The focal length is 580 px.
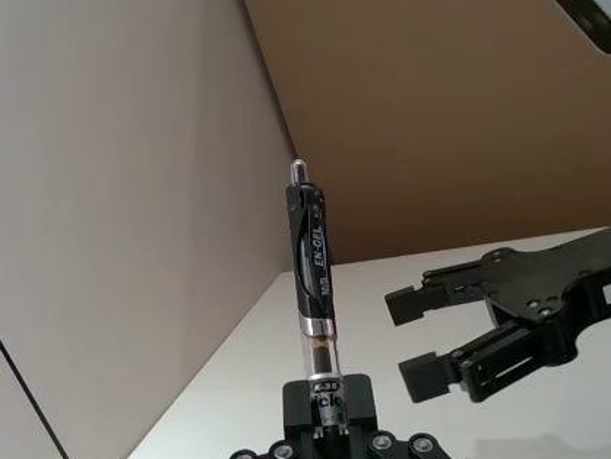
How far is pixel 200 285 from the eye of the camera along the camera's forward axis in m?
0.72

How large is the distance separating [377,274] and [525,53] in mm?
344

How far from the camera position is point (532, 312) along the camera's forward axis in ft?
0.84

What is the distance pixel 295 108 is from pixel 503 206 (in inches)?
13.41

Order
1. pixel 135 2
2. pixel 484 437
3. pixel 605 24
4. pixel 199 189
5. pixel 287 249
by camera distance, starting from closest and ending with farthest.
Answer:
pixel 605 24 < pixel 484 437 < pixel 135 2 < pixel 199 189 < pixel 287 249

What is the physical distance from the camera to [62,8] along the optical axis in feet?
1.86

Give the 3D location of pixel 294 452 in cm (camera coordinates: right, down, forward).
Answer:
(-0.3, 6.1, 16.2)

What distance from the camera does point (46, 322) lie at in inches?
20.37

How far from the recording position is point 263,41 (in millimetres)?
859

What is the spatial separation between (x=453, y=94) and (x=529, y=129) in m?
0.11

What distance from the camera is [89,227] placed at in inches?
22.55

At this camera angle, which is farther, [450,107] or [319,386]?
[450,107]

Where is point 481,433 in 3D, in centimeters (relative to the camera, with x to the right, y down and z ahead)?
(13.8, 15.9, 45.5)

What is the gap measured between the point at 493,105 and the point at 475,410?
1.438 feet

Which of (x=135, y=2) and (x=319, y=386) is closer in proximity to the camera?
(x=319, y=386)

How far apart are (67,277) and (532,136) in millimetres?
595

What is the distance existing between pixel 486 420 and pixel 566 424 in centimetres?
6.0

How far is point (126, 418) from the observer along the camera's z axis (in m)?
0.58

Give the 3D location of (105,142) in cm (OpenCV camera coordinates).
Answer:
(-21.0, -9.2, 60.3)

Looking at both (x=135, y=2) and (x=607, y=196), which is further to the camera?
(x=607, y=196)

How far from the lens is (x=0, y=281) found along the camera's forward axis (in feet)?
1.59

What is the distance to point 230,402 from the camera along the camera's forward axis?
60.8cm

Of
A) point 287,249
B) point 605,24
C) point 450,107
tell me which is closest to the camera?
point 605,24
